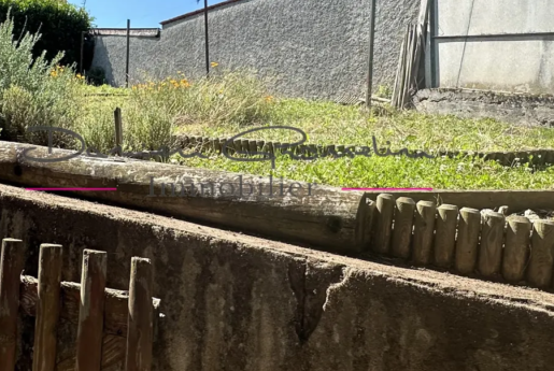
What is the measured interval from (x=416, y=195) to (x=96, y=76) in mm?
12978

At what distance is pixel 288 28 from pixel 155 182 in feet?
30.7

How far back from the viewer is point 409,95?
29.4 feet

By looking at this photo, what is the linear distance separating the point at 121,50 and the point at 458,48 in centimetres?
918

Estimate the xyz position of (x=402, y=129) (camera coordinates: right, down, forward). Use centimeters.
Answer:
(135, -63, 660)

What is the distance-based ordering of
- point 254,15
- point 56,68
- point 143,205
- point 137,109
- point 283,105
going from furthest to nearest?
point 254,15, point 283,105, point 56,68, point 137,109, point 143,205

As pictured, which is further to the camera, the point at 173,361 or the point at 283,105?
the point at 283,105

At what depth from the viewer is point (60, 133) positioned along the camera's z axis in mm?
4195

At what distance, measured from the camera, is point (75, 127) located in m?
4.62

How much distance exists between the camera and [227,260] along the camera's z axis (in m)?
2.03

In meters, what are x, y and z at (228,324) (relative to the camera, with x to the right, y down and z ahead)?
(-0.17, 0.46, 2.01)

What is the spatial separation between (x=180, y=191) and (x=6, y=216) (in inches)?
31.8

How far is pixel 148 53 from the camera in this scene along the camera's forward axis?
46.4ft

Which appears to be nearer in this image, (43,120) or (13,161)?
(13,161)

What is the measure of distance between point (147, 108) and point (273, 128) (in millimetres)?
1385

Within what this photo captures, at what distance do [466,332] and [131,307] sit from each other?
108 cm

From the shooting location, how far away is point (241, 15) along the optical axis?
12.3 meters

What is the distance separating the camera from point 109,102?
605 cm

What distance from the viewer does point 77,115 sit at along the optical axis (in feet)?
15.9

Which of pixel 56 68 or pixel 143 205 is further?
pixel 56 68

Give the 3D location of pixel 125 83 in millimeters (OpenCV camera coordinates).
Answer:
(-3866, -2601, 14567)

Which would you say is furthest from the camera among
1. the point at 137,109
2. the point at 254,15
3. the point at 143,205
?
the point at 254,15

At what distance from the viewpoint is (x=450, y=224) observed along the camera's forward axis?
2073 millimetres
